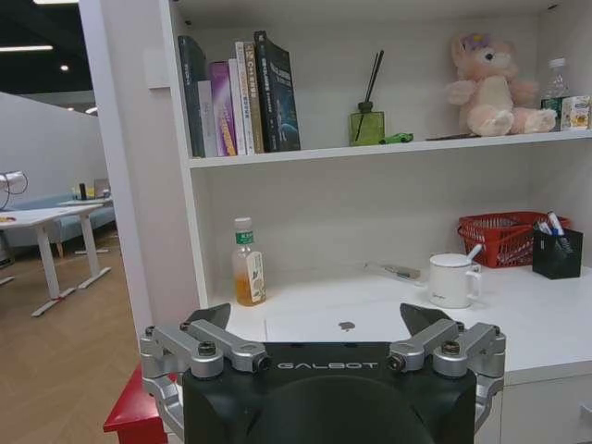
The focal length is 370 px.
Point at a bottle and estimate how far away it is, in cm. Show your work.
Location: (247, 259)
Edges: (243, 217), (251, 305)
Apparent size = sqrt((251 - 243)^2 + (305 - 217)^2) = 88 px
Real size: about 20.3 cm
Depth = focal length * real size / apparent size = 370 * 20.3 / 88 = 85.4 cm
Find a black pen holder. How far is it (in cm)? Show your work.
Location: (556, 253)
Edges: (556, 279), (558, 236)
Apparent size = sqrt((558 - 556)^2 + (279 - 236)^2) = 43 px
Real size: about 10.3 cm
Depth = focal length * real size / apparent size = 370 * 10.3 / 43 = 88.6 cm
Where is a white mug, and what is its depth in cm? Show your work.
Location: (455, 279)
Edges: (454, 254), (454, 307)
Apparent size = 307 - 254 = 53 px
Real size: about 11.0 cm
Depth = focal length * real size / apparent size = 370 * 11.0 / 53 = 76.8 cm
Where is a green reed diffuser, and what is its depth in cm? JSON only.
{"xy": [366, 124], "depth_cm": 97.3}
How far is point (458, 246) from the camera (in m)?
1.108
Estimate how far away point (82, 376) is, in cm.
198.1
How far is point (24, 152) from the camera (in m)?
4.643
